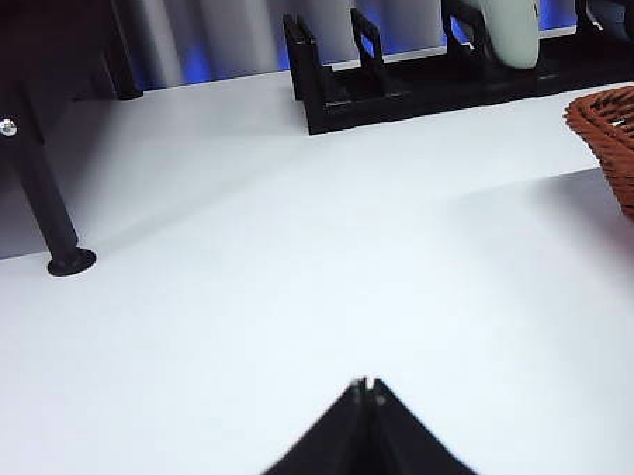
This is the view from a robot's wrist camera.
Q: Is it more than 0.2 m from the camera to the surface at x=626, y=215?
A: Yes
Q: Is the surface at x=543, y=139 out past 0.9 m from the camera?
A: No
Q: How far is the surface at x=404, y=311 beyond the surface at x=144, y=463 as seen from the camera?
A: About 0.064 m
